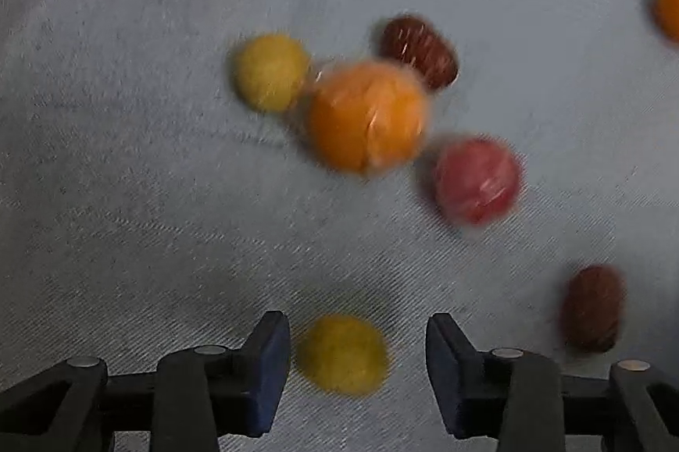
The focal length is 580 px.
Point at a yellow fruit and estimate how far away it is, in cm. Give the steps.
Position in the image: (341, 353)
Edges: (334, 393), (351, 316)
Span in pixels = √((351 - 334)² + (393 - 316)²) = 79 px
True span ≈ 2.5 cm
Distance = focal length × true span / span in pixels = 580 × 2.5 / 79 = 18.4 cm
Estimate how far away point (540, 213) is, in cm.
22.1
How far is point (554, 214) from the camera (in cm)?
22.2
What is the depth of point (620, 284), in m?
0.203
